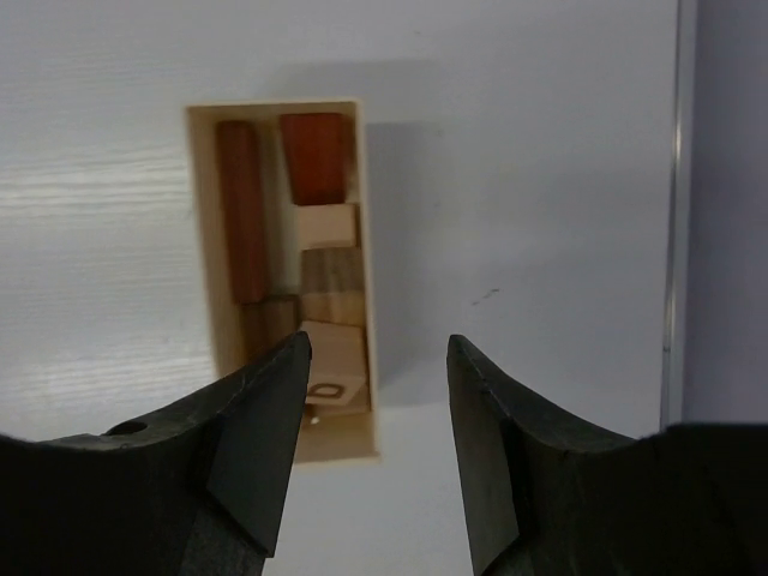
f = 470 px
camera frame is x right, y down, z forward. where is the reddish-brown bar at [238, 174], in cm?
(-7.3, -5.2, 22.3)
